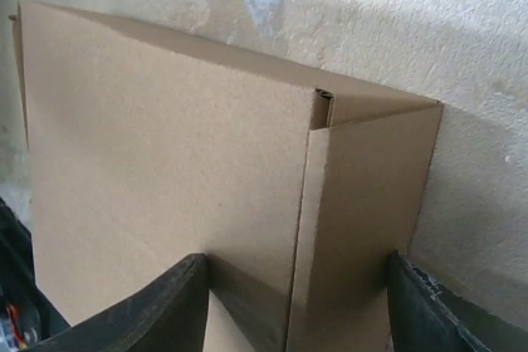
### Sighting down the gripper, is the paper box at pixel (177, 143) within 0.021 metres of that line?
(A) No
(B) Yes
(A)

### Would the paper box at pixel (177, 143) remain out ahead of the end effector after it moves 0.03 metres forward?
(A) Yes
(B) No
(B)

